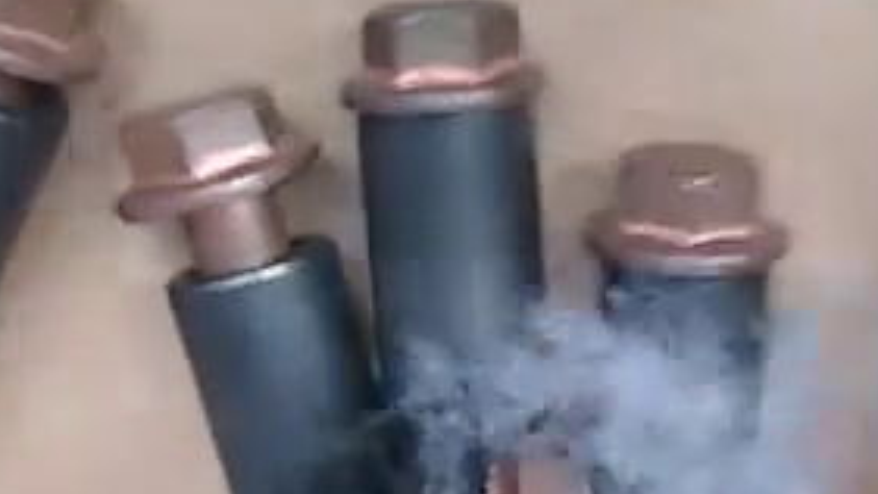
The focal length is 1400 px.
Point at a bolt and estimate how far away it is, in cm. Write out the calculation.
Location: (210, 161)
Endpoints: (119, 211), (309, 160)
Size in the image = √((309 - 119)² + (211 - 160)²) = 197 px
Actual size ≈ 1.9 cm
Distance from the camera = focal length · actual size / size in the image = 1400 · 1.9 / 197 = 13.5 cm
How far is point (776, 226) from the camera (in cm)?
14.8
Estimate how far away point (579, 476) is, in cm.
15.6
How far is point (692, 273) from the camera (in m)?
0.144
